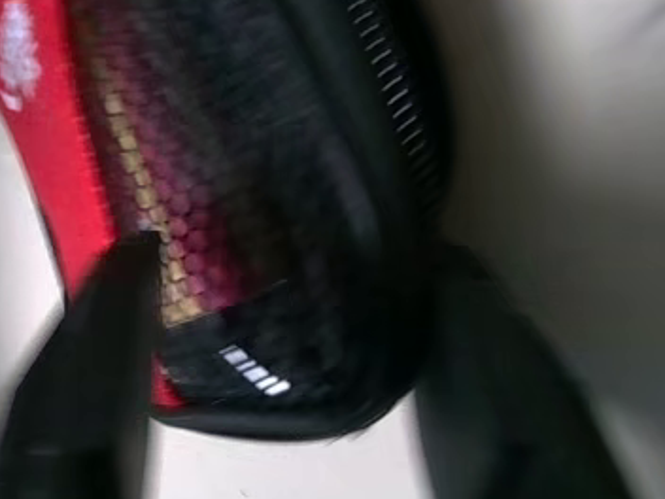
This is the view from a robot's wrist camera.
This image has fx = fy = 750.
Pixel column 144, row 110 — depth?
=> ~11 centimetres.
Compute the depth of pixel column 494, row 237 in camera coordinates.
=> ~12 centimetres.
Are the camera and pixel column 72, row 405 separated by more than 10 centimetres?
=> No.
From the camera, how far is pixel column 388, row 225?
=> ~10 centimetres.
